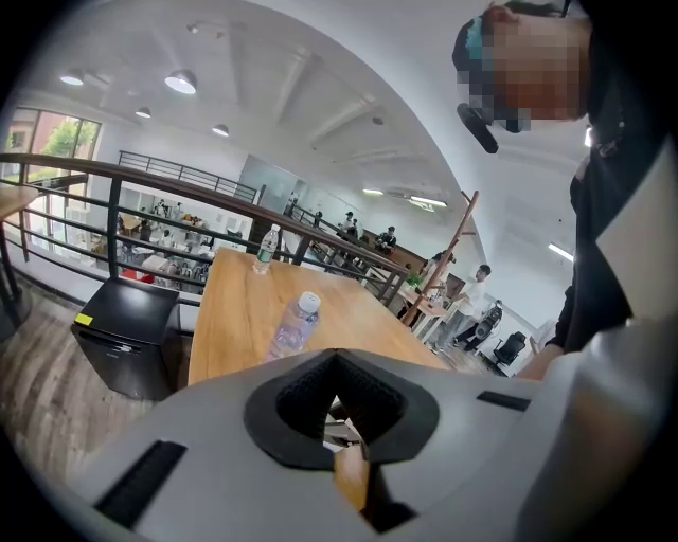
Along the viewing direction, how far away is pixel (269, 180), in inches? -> 202.2 inches
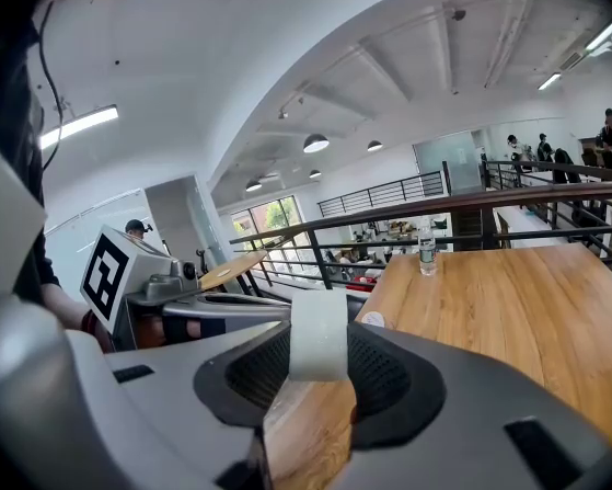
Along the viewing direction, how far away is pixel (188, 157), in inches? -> 91.1 inches
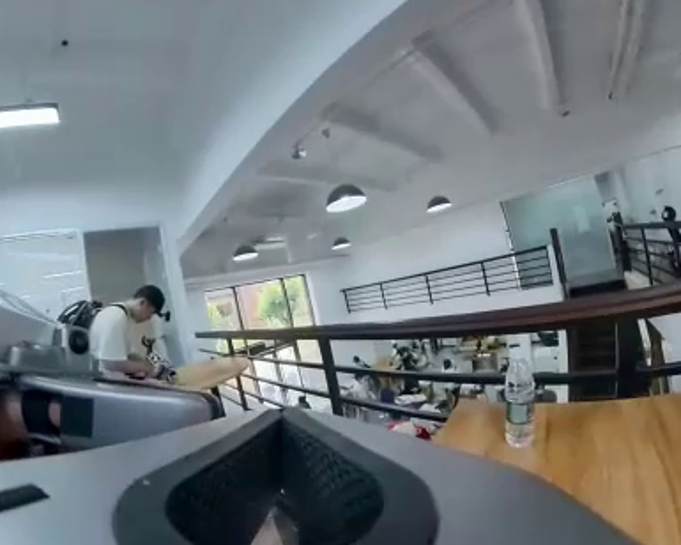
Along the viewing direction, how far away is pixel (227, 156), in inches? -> 69.2 inches
